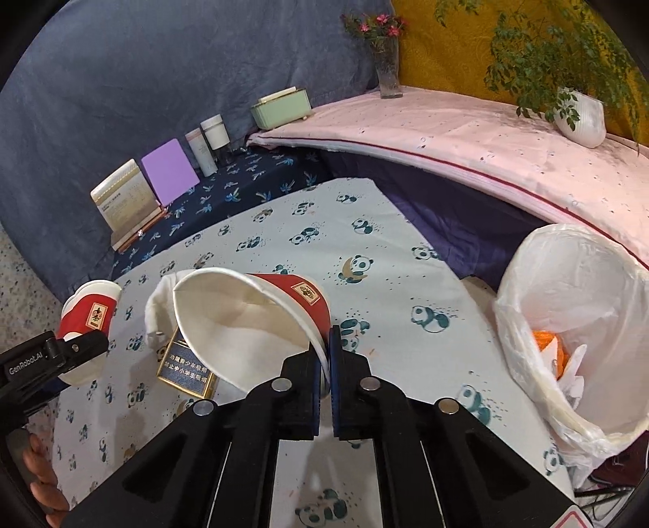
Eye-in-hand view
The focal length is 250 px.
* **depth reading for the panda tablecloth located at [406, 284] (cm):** 22.2
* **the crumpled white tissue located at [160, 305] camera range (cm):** 21.6
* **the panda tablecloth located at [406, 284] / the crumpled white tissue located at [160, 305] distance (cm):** 24.4
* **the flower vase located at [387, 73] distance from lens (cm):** 76.1
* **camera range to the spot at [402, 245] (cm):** 25.8
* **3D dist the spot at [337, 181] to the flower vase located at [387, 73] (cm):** 77.4
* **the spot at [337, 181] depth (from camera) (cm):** 41.3
